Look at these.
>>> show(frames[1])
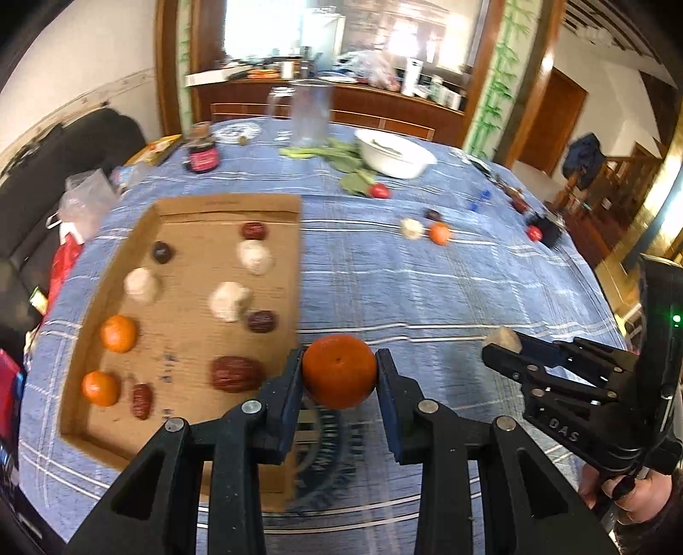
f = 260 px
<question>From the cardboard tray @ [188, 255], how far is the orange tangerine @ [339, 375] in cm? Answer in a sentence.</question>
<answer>My estimate is 24.9 cm.</answer>
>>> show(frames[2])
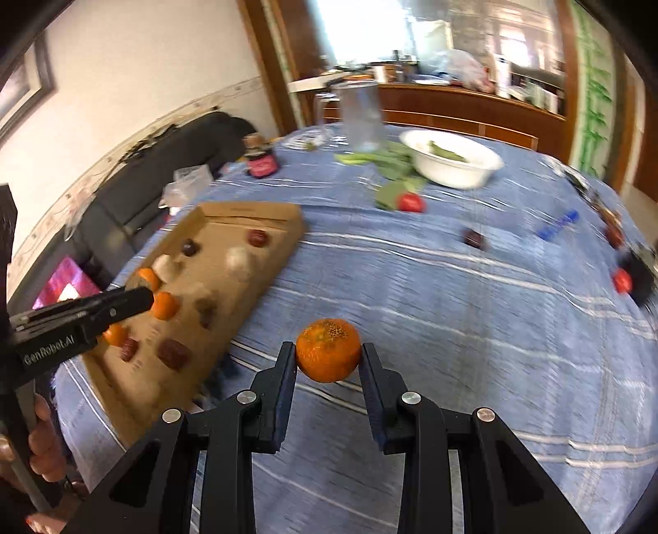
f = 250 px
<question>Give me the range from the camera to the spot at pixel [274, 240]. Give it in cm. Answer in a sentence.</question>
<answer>I'd say 30.5 cm.</answer>
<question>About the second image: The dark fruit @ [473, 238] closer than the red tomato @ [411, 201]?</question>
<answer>Yes.</answer>
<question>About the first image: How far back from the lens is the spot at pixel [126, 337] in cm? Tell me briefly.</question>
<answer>17.4 cm or so.</answer>
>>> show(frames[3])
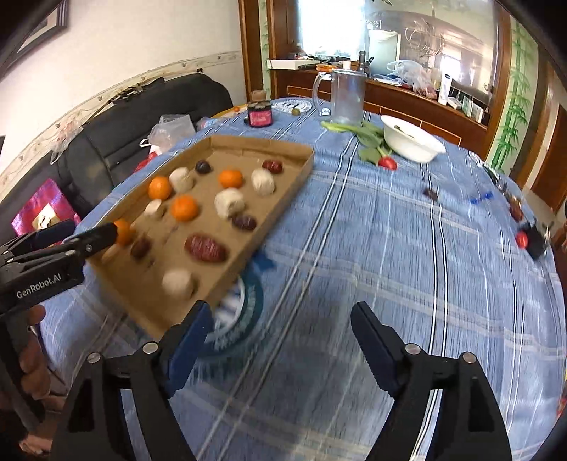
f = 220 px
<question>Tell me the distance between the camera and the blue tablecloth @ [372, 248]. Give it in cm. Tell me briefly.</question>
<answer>Somewhere near 22.4 cm.</answer>
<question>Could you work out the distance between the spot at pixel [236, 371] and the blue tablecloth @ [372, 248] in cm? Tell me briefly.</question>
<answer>Roughly 18.3 cm in a straight line.</answer>
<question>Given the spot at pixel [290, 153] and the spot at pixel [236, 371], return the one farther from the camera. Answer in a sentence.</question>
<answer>It would be the spot at pixel [290, 153].</answer>
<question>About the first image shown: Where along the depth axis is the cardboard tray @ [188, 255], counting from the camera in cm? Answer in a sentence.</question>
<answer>I'd say 26.4 cm.</answer>
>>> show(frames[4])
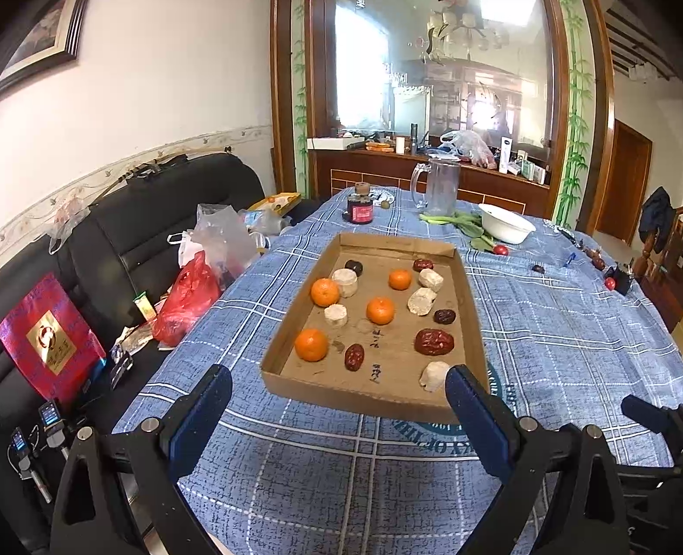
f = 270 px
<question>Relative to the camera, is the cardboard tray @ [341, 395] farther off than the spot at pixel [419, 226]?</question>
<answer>No.</answer>
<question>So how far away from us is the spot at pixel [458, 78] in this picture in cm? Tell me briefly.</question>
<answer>Roughly 96.2 cm from the viewpoint.</answer>
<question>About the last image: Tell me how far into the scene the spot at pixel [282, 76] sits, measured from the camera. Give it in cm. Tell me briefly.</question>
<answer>Looks like 121.7 cm.</answer>
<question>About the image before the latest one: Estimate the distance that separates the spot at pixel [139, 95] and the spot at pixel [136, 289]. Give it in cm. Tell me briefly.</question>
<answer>Straight line: 120.3 cm.</answer>
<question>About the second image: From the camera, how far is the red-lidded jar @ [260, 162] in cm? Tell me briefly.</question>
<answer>Depth: 43.2 cm.</answer>
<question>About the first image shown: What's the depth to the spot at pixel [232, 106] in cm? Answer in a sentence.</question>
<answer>It's 88.4 cm away.</answer>
